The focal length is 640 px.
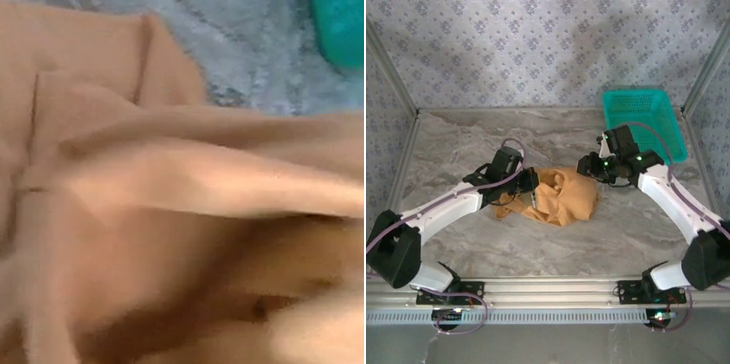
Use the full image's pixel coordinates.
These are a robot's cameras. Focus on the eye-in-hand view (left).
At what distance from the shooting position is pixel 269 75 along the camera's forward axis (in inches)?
14.40

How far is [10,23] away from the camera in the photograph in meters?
0.24

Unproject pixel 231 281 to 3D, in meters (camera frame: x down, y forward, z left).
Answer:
(0.025, 0.162, -0.012)

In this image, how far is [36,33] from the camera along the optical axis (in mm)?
249

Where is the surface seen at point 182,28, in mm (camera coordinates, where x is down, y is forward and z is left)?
(-76, 326, 1)

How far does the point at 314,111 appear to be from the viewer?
388 millimetres

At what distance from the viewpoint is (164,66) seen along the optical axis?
0.29 metres

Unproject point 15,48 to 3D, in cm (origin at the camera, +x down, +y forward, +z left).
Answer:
(-5.1, 23.9, 6.3)

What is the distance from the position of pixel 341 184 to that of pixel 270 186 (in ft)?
0.05

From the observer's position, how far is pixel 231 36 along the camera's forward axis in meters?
0.35

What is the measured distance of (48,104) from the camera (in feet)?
0.78

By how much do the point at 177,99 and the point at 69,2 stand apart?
0.211 ft

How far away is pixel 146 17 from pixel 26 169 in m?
0.11

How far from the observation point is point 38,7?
25.5cm

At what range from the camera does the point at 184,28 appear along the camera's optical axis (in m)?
0.33
